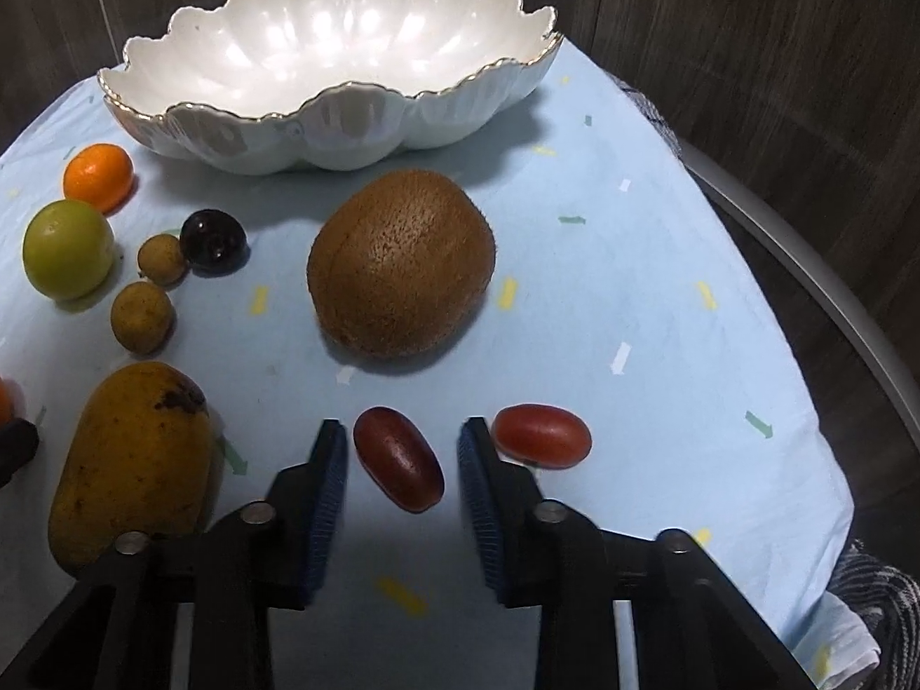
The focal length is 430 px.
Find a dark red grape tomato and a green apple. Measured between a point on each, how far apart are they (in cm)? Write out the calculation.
Dark red grape tomato: at (397, 457), depth ~ 11.3 cm
Green apple: at (67, 249), depth ~ 14.2 cm
Offset across the image ~ 15.6 cm
Depth offset = 14.2 - 11.3 = 2.9 cm
Total distance = sqrt(offset across the image**2 + depth offset**2) = sqrt(15.6**2 + 2.9**2) = 15.9 cm
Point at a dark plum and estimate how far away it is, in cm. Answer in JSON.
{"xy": [214, 240], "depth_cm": 16.0}
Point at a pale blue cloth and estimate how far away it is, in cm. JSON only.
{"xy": [641, 269], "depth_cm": 16.6}
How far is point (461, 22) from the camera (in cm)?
27.4
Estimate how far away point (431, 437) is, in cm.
12.9
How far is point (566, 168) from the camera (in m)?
0.209
